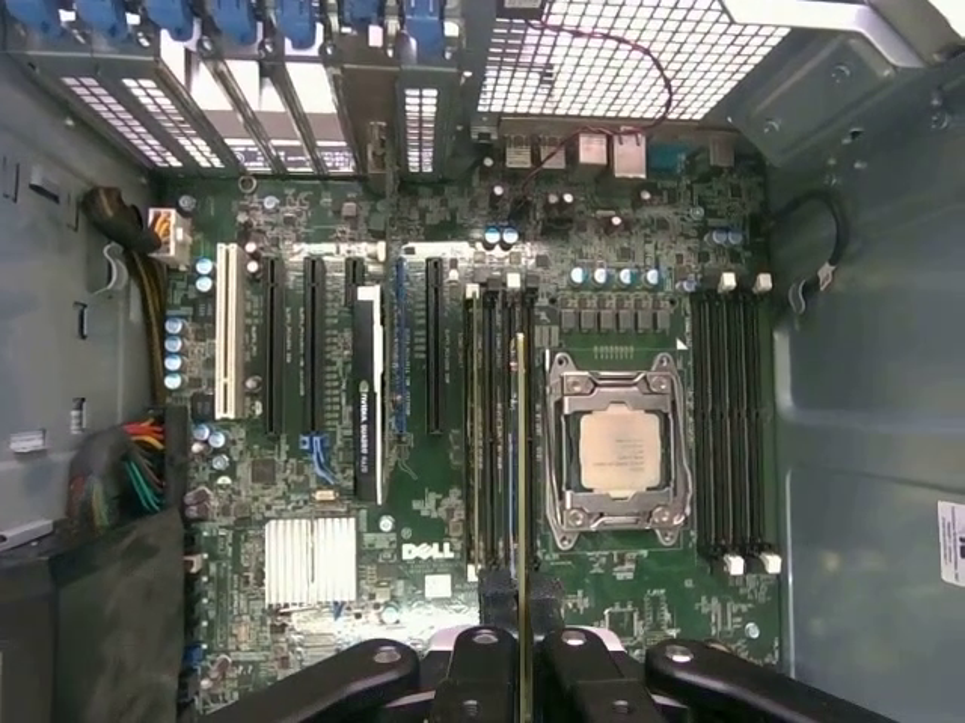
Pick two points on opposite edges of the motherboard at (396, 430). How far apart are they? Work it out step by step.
Actual size ~ 30.4 cm
Edge pixels: (192, 446), (771, 402)
Apparent size = sqrt((771 - 192)**2 + (446 - 402)**2) = 581 px
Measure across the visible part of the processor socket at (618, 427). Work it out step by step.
Actual size ~ 8.2 cm
Edge pixels: (618, 372), (618, 529)
Apparent size = 529 - 372 = 157 px
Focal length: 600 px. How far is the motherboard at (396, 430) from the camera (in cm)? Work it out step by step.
Depth = focal length * actual size / apparent size = 600 * 30.4 / 581 = 31.4 cm
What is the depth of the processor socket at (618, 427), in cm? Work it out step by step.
Depth = focal length * actual size / apparent size = 600 * 8.2 / 157 = 31.3 cm
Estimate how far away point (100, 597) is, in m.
0.205
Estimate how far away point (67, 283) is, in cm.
23.1
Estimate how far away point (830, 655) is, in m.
0.292
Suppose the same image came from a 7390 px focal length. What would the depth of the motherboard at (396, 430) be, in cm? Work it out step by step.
Depth = focal length * actual size / apparent size = 7390 * 30.4 / 581 = 386.7 cm
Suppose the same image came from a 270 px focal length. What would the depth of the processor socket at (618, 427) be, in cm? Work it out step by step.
Depth = focal length * actual size / apparent size = 270 * 8.2 / 157 = 14.1 cm
